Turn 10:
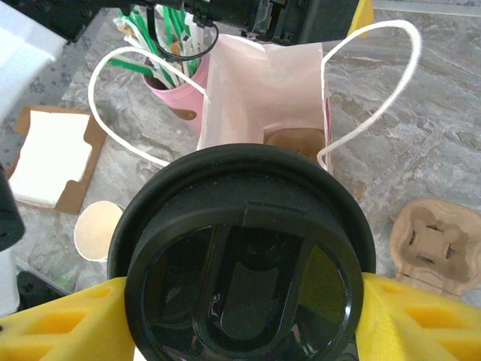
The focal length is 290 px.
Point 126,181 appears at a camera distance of 59.3 cm.
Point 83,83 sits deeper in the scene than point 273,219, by 64.1 cm.
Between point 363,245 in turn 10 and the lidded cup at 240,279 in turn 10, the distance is 4.2 cm.
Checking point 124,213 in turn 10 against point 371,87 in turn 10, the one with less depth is point 124,213 in turn 10.
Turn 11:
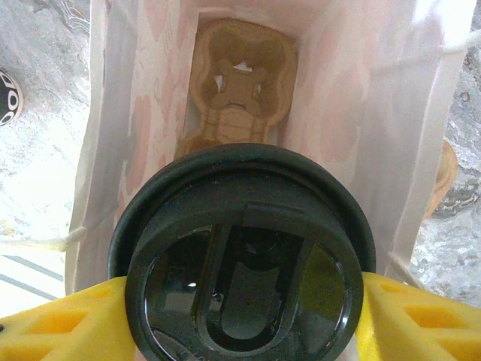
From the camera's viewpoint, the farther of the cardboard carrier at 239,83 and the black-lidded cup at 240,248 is the cardboard carrier.
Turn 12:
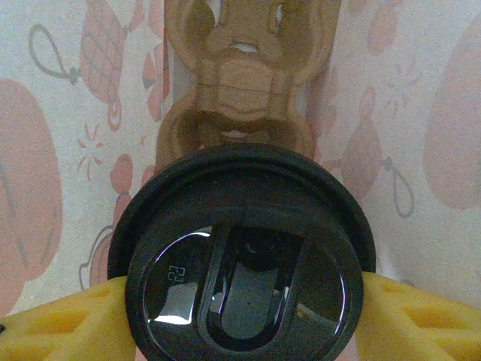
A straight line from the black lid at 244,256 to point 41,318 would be 5.1 cm long.
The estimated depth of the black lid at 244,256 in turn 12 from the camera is 7.8 cm.
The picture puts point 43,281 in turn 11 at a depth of 36.1 cm.
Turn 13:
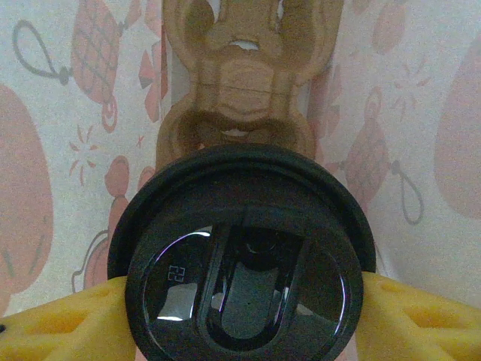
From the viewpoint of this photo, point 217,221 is 7.2 cm away.
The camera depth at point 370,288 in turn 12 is 8.1 cm.
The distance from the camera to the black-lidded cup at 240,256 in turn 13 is 7.8 cm.
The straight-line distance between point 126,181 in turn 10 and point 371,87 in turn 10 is 49.5 cm.
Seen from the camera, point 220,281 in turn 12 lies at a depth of 8.0 cm.
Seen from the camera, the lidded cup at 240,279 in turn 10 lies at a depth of 8.1 cm.
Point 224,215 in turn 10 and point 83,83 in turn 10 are 78.8 cm apart.
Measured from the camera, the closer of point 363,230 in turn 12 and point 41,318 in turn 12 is point 41,318 in turn 12.
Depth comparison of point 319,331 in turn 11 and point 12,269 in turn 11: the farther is point 12,269 in turn 11.
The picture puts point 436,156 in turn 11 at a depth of 10.1 cm.
